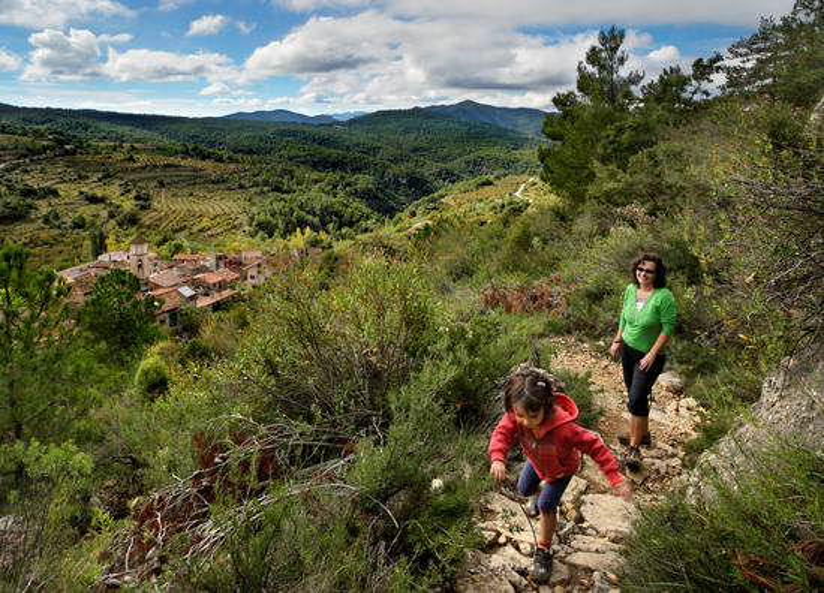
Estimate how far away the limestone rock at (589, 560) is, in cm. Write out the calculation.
Endpoints: (564, 561), (622, 561)
Real size ≈ 31.8 cm
Apparent size = 622 - 564 = 58 px
Focal length ≈ 420 px
Depth = focal length · real size / apparent size = 420 · 31.8 / 58 = 230.3 cm
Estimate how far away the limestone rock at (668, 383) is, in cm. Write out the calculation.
Endpoints: (659, 375), (683, 390)
Real size ≈ 29.4 cm
Apparent size = √((683 - 659)² + (390 - 375)²) = 28 px
Depth = focal length · real size / apparent size = 420 · 29.4 / 28 = 441.0 cm
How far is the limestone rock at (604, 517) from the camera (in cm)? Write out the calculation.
Endpoints: (579, 511), (635, 511)
Real size ≈ 35.3 cm
Apparent size = 635 - 579 = 56 px
Depth = focal length · real size / apparent size = 420 · 35.3 / 56 = 264.7 cm
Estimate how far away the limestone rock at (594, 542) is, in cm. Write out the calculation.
Endpoints: (569, 541), (620, 548)
Real size ≈ 29.4 cm
Apparent size = √((620 - 569)² + (548 - 541)²) = 51 px
Depth = focal length · real size / apparent size = 420 · 29.4 / 51 = 242.1 cm
